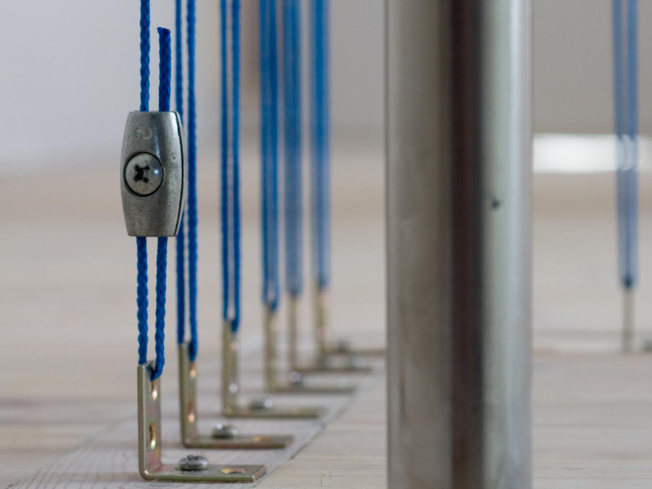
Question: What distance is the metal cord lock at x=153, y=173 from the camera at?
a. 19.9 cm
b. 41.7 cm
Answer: b

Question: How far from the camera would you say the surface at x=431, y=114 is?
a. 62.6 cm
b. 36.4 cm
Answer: b

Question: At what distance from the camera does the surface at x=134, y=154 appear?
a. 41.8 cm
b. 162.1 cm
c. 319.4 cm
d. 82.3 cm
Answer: a

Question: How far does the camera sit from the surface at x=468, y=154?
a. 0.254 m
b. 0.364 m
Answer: b

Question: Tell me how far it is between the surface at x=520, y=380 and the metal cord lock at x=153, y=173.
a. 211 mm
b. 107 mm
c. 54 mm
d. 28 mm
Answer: b

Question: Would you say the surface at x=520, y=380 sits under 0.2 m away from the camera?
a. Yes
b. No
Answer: b

